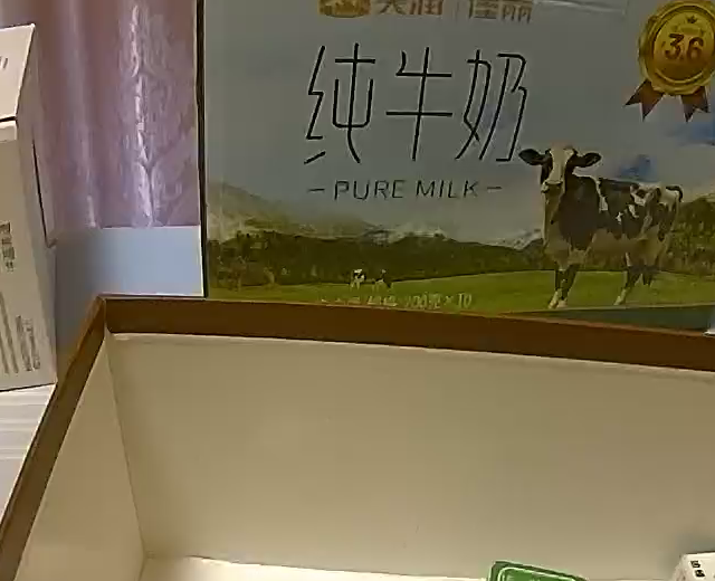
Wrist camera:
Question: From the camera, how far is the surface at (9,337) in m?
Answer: 0.348 m

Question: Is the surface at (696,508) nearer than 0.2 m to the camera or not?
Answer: No

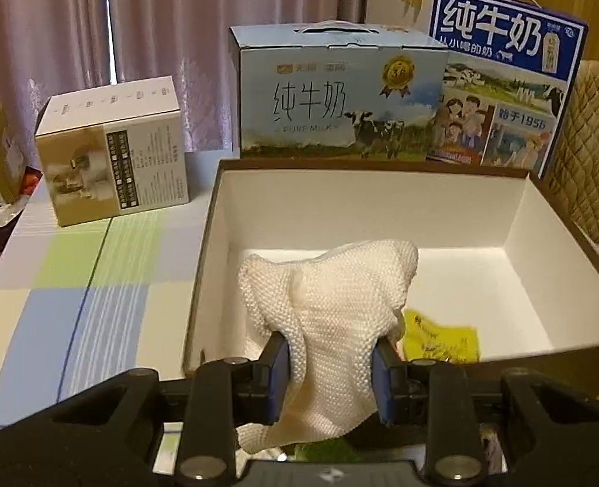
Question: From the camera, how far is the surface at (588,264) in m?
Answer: 0.341 m

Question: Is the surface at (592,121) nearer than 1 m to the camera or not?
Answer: Yes

